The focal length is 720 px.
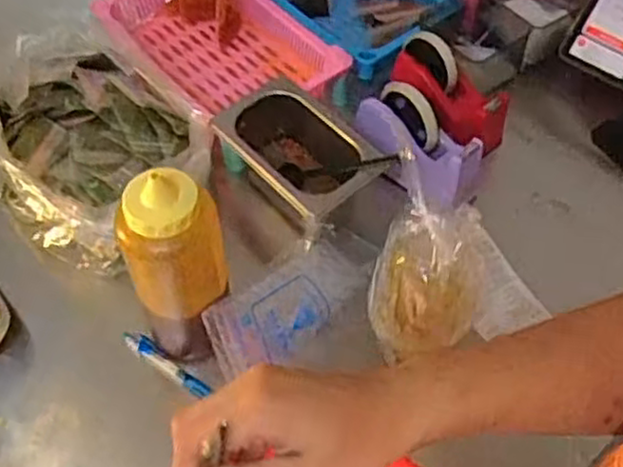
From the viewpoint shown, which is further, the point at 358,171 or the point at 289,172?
the point at 289,172

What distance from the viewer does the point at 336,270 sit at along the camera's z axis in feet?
2.40

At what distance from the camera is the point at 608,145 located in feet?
2.94

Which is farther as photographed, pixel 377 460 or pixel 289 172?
pixel 289 172

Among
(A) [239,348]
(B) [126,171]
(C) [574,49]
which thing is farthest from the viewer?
(C) [574,49]

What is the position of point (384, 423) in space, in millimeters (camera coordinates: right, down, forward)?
(39, 99, 382)

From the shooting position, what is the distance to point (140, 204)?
56.4 centimetres

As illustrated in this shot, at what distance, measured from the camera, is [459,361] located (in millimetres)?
406

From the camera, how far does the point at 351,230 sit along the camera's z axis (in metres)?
0.74

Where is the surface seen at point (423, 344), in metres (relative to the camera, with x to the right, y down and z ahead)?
(0.098, 0.096, 0.627)

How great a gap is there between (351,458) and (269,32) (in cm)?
67.1

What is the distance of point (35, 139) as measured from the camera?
78.4 cm

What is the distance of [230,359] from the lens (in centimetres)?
67.6

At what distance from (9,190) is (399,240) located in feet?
1.33

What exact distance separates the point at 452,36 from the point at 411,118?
0.21 meters

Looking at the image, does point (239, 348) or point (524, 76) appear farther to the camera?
point (524, 76)

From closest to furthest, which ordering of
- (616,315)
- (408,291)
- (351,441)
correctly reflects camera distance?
1. (351,441)
2. (616,315)
3. (408,291)

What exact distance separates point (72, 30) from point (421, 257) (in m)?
0.53

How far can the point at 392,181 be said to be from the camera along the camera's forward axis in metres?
0.73

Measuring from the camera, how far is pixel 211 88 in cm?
90.9

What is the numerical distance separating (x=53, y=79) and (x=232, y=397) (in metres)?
0.56

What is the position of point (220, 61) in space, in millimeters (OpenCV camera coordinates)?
(-117, -223, 935)

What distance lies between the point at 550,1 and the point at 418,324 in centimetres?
58.7
